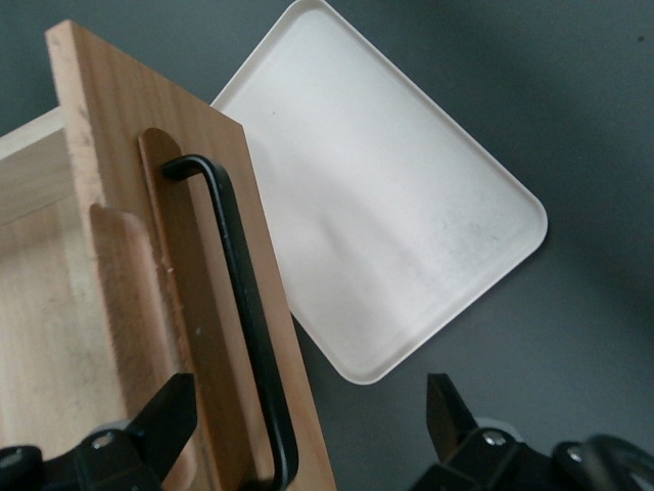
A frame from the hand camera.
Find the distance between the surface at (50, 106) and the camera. 61.0 centimetres
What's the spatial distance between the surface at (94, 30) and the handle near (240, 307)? 61.5 centimetres
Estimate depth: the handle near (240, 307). 17.9 centimetres
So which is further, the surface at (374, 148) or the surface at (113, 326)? The surface at (374, 148)
